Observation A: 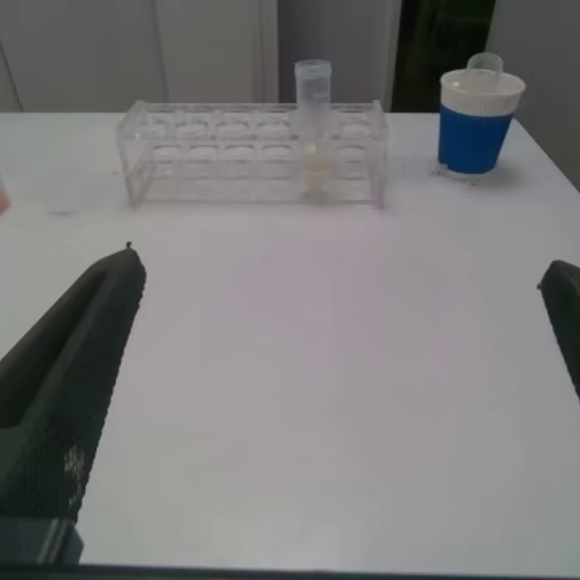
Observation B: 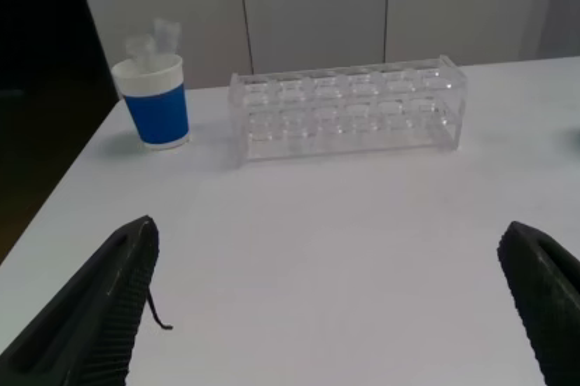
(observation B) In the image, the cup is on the left.
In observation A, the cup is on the right.
